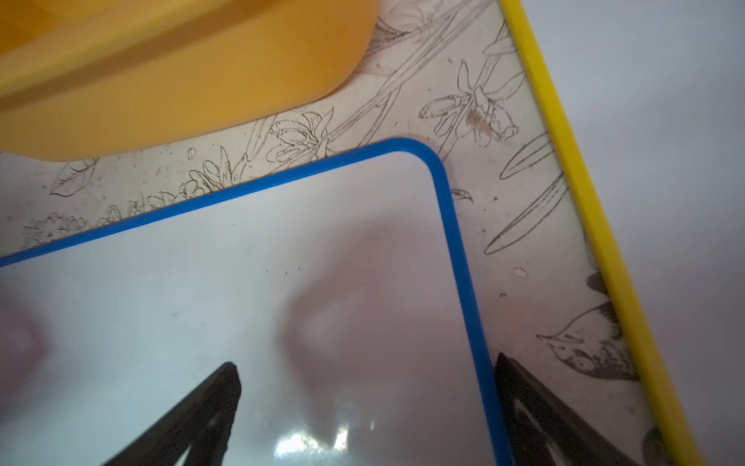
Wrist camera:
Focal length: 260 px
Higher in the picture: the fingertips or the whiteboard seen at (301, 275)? The whiteboard seen at (301, 275) is higher in the picture.
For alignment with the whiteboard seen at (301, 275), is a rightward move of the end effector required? no
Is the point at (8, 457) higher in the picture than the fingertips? No.
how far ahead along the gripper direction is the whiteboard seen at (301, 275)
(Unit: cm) About 3.8 centimeters, forward only.
